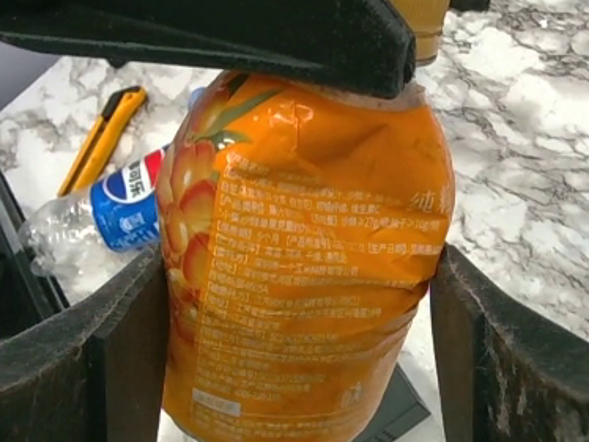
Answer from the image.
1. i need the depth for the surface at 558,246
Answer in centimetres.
34.4
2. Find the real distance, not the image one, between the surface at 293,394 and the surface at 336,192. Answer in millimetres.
44
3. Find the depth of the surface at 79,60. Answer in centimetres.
69.5
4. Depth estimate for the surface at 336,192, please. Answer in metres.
0.116
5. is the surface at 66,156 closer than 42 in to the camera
yes
